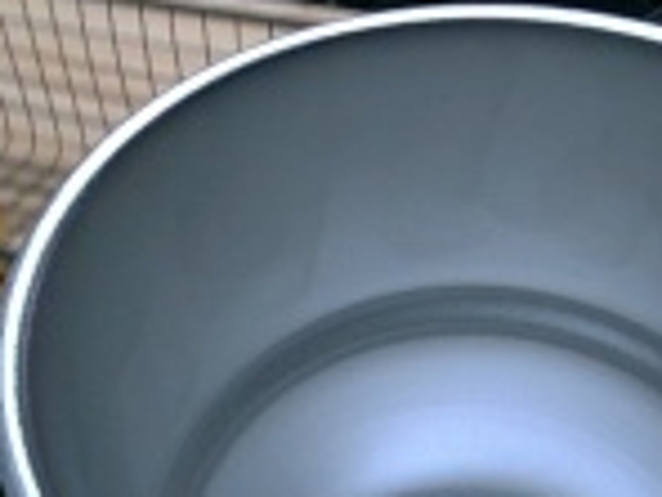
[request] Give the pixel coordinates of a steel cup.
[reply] <534, 458>
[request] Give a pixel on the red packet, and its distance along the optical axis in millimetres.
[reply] not visible
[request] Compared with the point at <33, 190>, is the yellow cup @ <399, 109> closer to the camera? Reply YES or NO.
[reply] no yellow cup in view
